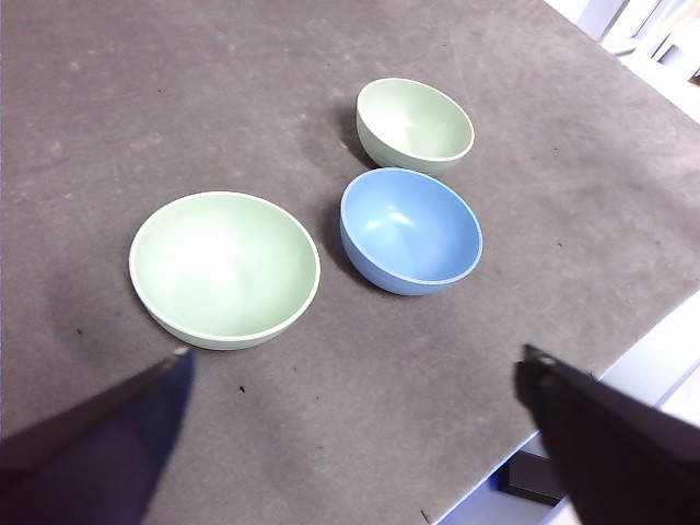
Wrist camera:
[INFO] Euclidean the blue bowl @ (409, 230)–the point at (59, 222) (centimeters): 31.6
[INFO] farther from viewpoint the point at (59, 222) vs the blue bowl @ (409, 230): blue bowl @ (409, 230)
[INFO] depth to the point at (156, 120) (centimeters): 51.8
